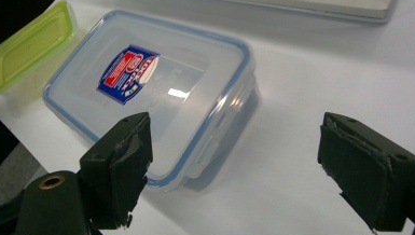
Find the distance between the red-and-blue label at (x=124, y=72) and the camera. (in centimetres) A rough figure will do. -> about 20 cm
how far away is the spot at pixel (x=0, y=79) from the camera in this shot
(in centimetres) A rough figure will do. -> about 34 cm
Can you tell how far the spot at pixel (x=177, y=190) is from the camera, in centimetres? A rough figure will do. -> about 22 cm
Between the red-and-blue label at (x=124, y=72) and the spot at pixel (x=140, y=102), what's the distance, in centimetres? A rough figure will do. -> about 4 cm
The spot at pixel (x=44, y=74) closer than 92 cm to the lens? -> yes
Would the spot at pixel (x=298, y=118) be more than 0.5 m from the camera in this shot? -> no
